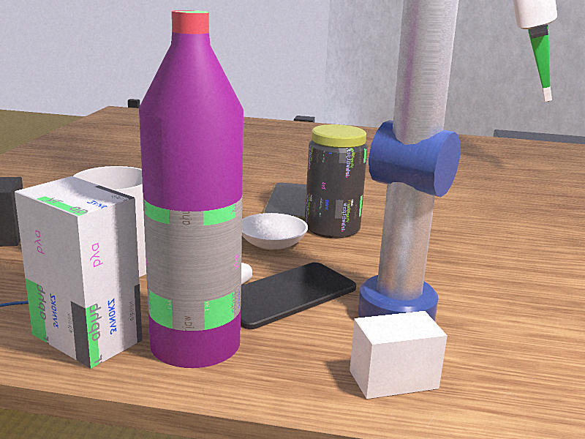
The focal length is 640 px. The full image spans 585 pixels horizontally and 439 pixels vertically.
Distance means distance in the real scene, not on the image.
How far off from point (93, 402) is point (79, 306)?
0.274 feet

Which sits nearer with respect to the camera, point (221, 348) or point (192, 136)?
point (192, 136)

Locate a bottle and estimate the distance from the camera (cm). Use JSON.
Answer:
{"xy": [192, 200], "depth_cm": 52.9}

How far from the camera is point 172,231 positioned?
54.0 centimetres

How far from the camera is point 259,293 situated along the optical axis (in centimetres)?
71.0

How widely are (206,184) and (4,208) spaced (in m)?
0.40

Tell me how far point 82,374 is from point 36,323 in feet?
0.27

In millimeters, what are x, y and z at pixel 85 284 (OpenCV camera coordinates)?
(-179, 57, 551)

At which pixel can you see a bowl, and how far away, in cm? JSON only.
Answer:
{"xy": [273, 230], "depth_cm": 88.6}

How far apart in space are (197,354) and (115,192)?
16.5cm

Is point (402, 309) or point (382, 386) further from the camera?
point (402, 309)

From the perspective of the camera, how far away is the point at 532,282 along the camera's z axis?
2.570 ft

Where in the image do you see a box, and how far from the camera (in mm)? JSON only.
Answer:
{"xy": [81, 268], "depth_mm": 543}

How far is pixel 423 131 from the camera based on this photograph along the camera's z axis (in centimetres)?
58.9

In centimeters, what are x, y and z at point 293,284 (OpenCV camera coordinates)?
(0.1, 7.5, 73.3)

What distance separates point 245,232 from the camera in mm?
859

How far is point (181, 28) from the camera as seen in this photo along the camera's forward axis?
0.51 metres

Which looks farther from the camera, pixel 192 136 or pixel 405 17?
pixel 405 17

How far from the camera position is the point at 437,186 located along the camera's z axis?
598 mm

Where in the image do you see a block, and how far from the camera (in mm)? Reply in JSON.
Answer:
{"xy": [397, 354], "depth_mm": 547}

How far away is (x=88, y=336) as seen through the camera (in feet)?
1.86
